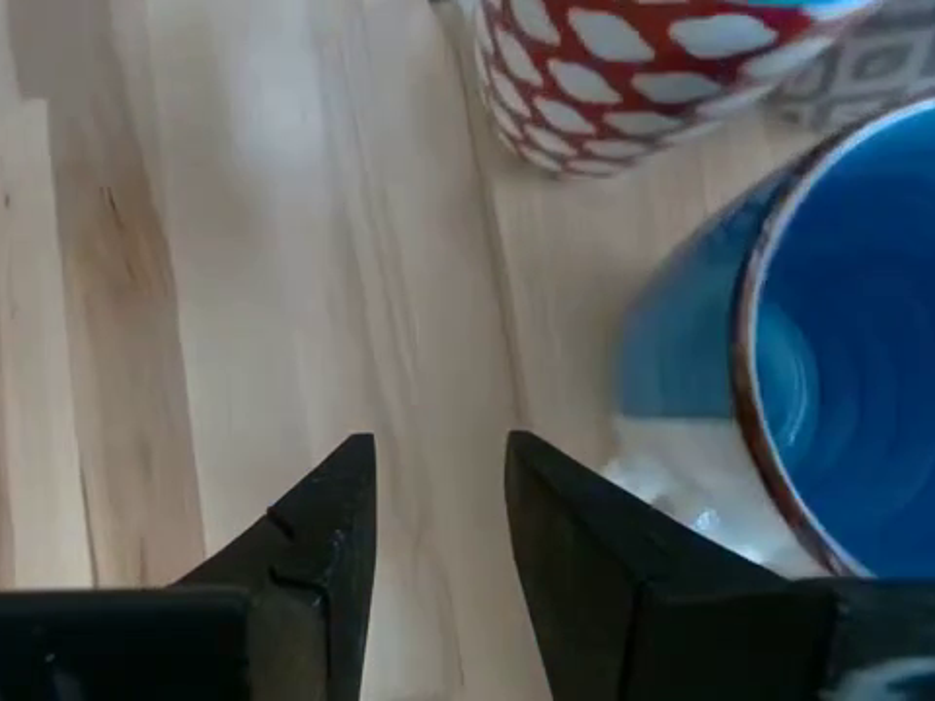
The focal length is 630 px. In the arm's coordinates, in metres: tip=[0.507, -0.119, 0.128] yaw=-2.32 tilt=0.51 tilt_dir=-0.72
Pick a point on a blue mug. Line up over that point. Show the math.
Blue mug: at (809, 382)
Spot straight below the gripper: (419, 452)
Error right in the image: about 0.114 m
Error up in the image: about 0.020 m
Image right, in the arm's axes = (cos(yaw), sin(yaw)) = (cos(-2.32), sin(-2.32)) = (-0.681, -0.732)
Image up, in the arm's axes = (-sin(yaw), cos(yaw)) = (0.732, -0.681)
Move = error right * image right + error up * image up = 0.114 * (-0.681, -0.732) + 0.020 * (0.732, -0.681) = (-0.063, -0.097) m
Goal = tip + move = (0.507, -0.119) + (-0.063, -0.097) = (0.444, -0.216) m
Distance to move = sqrt((-0.063)^2 + (-0.097)^2) = 0.116 m
Lined up to begin with (within 0.02 m)? 0.116 >= 0.02, so no
